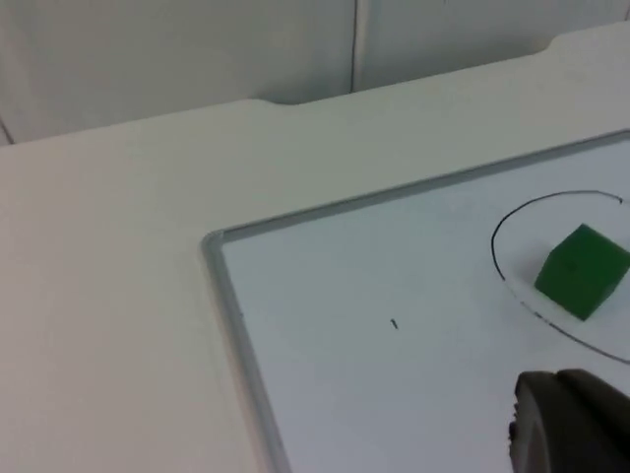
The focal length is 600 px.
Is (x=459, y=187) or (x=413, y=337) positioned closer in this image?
(x=413, y=337)

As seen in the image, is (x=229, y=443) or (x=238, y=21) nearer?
(x=229, y=443)

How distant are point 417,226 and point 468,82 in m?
0.249

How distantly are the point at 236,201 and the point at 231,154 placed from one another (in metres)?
0.071

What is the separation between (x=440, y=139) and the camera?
0.663 m

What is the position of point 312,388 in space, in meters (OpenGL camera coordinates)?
(-0.005, -0.110, -0.470)

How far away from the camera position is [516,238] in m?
0.568

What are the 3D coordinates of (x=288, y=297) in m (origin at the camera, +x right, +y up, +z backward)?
(-0.026, -0.043, -0.525)

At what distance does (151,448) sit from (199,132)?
1.166 ft

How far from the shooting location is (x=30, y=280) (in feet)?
1.758

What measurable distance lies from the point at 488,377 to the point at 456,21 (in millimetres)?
472

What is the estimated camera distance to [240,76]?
70.3cm

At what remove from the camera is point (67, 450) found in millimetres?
439

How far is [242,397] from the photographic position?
1.527 ft

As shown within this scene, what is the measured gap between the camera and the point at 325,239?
567 mm

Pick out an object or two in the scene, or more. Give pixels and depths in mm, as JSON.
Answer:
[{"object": "green cube", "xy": [581, 271], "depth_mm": 489}]

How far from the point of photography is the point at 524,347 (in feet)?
1.622

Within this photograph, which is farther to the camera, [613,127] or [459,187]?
[613,127]
